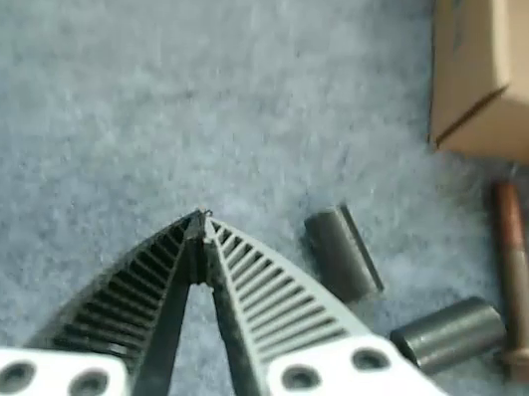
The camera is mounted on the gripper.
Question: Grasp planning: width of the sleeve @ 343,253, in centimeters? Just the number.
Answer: 1.8

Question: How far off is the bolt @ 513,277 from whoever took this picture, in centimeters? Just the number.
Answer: 16.3

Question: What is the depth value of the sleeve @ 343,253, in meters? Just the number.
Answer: 0.160

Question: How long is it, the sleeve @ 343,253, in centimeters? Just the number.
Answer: 3.3

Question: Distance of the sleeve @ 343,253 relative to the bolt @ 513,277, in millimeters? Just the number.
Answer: 63

